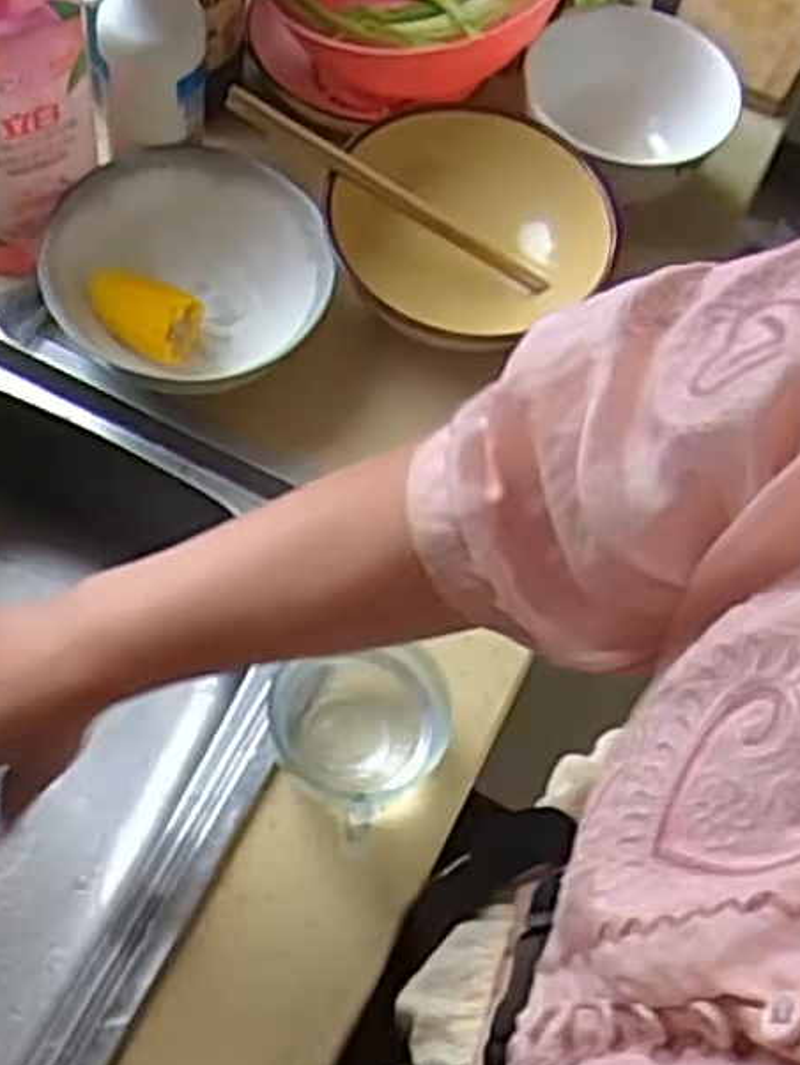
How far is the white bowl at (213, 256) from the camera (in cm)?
73.3
